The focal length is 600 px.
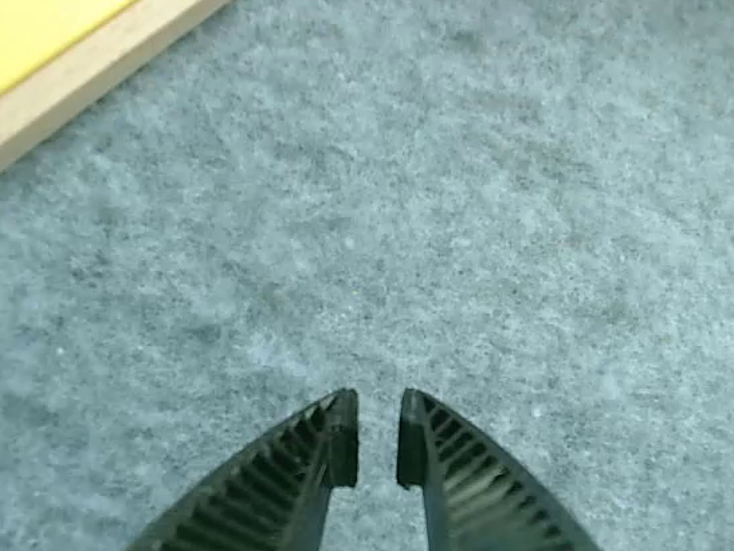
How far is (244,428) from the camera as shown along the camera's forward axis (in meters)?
0.14

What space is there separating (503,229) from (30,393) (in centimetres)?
12.6

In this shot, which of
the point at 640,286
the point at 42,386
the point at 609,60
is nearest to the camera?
the point at 42,386

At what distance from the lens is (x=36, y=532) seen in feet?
0.42

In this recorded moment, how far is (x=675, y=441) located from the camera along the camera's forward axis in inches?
6.43

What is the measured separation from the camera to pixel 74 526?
0.427ft

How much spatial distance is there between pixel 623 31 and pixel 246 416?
17.7 cm

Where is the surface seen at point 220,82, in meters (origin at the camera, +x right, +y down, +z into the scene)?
(-0.040, -0.053, 0.169)

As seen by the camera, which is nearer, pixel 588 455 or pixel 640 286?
pixel 588 455

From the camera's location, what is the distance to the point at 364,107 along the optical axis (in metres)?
0.18

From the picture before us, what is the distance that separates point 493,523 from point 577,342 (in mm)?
96

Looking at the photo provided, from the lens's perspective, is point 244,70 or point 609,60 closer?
point 244,70

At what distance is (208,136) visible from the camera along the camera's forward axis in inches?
6.44

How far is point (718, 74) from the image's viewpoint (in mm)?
211

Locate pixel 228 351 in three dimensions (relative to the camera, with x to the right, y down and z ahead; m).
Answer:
(-0.033, 0.019, 0.148)

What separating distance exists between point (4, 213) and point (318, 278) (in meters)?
0.07

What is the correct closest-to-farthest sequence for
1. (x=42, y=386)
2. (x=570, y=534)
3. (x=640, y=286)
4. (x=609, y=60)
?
(x=570, y=534), (x=42, y=386), (x=640, y=286), (x=609, y=60)

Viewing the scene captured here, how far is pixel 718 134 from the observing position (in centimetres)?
20.3

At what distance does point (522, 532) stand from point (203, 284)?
9.9cm

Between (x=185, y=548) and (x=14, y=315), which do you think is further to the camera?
(x=14, y=315)

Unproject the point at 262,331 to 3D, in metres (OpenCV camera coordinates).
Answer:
(-0.026, 0.014, 0.151)

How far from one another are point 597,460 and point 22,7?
0.608 feet

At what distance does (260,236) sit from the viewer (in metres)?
0.16
